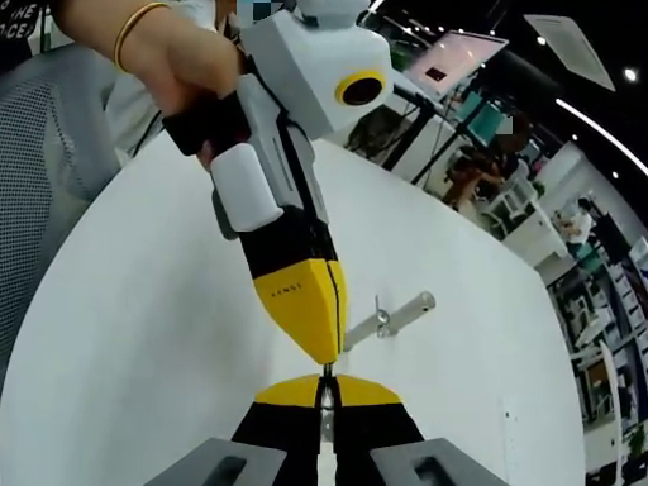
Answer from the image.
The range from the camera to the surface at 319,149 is 46.9 cm.
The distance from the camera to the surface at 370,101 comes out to 13.6 cm.
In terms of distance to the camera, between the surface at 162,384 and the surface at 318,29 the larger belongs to the surface at 162,384.
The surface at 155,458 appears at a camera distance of 10.8 cm.
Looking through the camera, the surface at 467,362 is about 30.6 cm away.
